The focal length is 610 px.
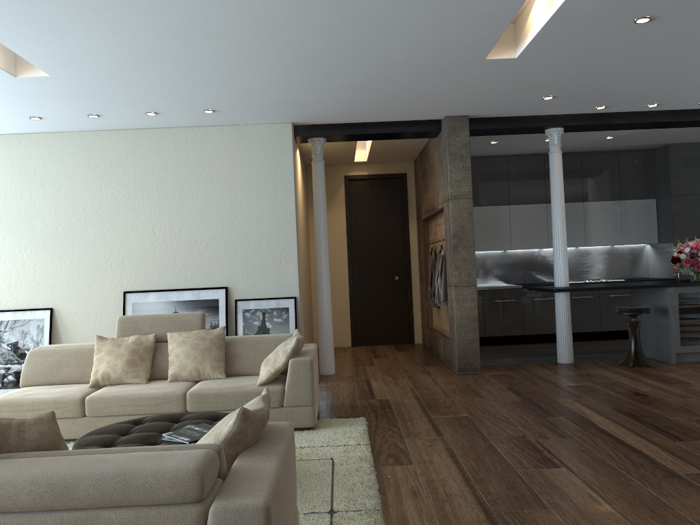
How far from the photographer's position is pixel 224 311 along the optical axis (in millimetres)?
6887

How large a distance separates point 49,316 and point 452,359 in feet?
15.4

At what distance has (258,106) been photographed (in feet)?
20.6

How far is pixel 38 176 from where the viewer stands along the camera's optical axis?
6.93 meters

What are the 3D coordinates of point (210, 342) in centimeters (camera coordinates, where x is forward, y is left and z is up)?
(524, 120, -69)

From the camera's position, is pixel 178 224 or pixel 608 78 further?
pixel 178 224

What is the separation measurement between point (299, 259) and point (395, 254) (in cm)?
303

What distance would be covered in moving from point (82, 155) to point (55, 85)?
1733mm

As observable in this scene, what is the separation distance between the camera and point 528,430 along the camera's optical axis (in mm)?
4572

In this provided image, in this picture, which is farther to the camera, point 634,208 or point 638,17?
point 634,208

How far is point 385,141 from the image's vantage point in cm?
831

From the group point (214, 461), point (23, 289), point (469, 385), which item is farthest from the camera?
point (23, 289)

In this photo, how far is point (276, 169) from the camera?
6.98 meters

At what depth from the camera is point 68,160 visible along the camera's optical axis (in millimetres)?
6938

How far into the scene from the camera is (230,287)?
695cm

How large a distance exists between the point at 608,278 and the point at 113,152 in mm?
7583

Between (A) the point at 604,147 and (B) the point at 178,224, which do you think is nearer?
(B) the point at 178,224

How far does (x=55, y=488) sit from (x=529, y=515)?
2249 mm

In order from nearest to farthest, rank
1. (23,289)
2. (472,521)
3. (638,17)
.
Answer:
1. (472,521)
2. (638,17)
3. (23,289)

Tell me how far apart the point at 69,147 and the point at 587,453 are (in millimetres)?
6179

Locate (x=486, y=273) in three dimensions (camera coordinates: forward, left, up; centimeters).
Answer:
(1007, -227, -19)

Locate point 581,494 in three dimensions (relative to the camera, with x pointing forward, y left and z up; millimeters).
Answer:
(3279, -1251, -1255)

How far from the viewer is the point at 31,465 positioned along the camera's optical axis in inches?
75.6
